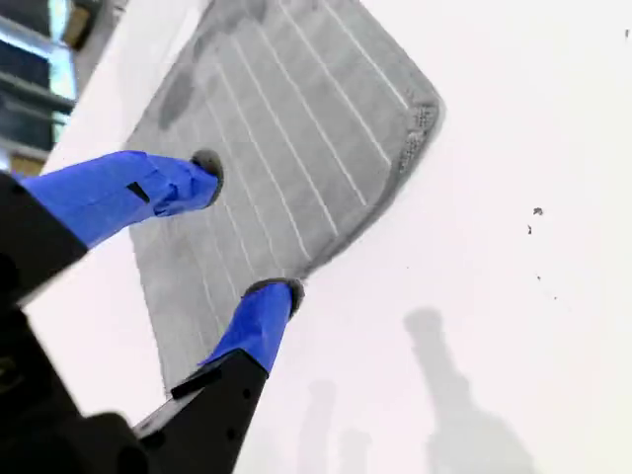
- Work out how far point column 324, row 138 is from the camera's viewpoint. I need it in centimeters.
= 25.0
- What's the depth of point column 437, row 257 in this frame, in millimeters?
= 198
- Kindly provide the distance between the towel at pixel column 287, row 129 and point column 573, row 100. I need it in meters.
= 0.155
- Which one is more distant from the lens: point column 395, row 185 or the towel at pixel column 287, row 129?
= towel at pixel column 287, row 129
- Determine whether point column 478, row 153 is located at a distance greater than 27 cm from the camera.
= no
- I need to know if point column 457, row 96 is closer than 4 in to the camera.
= no
